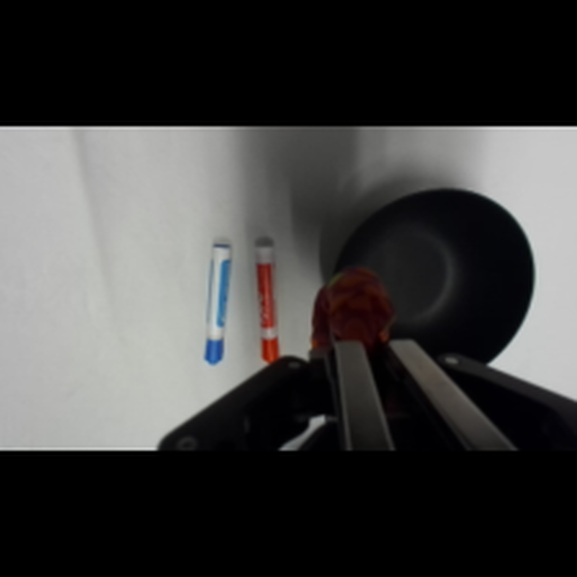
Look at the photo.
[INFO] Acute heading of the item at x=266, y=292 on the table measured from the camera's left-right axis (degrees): 86°
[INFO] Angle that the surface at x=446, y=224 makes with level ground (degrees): 59°
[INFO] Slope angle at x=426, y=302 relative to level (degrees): 4°
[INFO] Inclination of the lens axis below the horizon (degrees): 76°
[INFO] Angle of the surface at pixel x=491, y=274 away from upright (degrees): 27°
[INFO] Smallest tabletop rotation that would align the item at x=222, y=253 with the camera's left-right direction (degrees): 82°
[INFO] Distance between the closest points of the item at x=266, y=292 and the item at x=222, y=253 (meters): 0.025m
